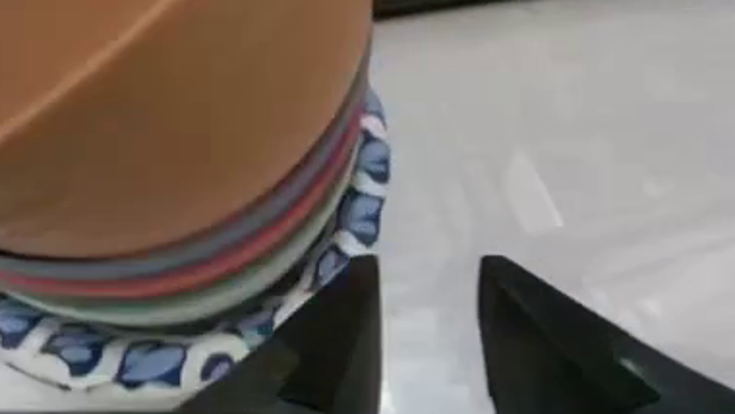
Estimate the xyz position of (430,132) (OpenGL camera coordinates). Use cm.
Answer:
(3.3, 4.0, -33.1)

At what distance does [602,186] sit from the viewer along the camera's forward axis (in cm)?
33.0

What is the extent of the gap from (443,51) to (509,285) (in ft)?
0.94

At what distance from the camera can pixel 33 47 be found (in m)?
0.20

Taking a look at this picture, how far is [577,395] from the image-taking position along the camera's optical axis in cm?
6.7

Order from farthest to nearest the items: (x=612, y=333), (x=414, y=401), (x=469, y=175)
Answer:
(x=469, y=175) → (x=414, y=401) → (x=612, y=333)

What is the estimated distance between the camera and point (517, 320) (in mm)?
85

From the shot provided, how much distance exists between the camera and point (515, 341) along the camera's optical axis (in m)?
0.09

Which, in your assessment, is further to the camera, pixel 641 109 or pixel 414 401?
pixel 641 109

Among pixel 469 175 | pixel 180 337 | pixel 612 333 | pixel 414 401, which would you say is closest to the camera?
pixel 612 333

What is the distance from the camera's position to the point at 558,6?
390 millimetres

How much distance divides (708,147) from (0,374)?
367 millimetres

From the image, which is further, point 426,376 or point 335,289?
point 426,376

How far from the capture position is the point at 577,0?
0.40 meters

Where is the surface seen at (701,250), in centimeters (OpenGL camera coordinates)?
(17.1, -2.2, -31.9)

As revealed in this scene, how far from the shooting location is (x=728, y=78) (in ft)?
1.25

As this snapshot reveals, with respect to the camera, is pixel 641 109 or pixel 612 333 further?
pixel 641 109

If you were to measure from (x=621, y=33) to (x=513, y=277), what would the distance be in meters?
0.34

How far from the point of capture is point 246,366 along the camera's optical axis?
2.72 inches

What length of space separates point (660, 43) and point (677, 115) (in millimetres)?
56

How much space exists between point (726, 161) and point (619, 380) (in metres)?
0.34

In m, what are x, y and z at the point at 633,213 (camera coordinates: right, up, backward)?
(0.138, -0.003, -0.325)

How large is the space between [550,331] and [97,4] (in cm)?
18.8
